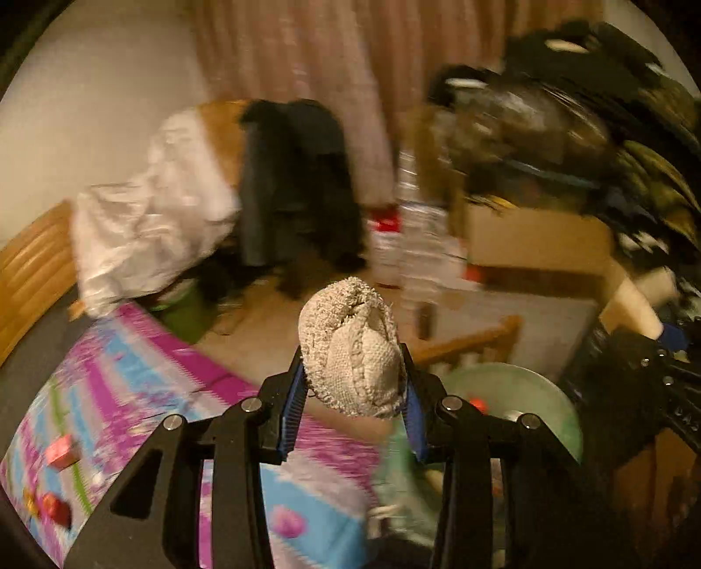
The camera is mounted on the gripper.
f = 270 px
Operator: Which is farther from the spot the photo was taken from, the point at (292, 180) or the point at (556, 169)?
Robot: point at (292, 180)
Operator: Not the pixel distance, the real one: how far is the point at (307, 269) from the point at (153, 351), in centimetres? No need to be exact.
Robot: 104
Operator: Between the point at (266, 362) and the point at (292, 180), how far is it, in centimetres? No need to be exact.
Robot: 78
Operator: Please tell me the depth of the point at (276, 252) as seen from the camera. I need it in centimetres. No need to be exact.
Robot: 115
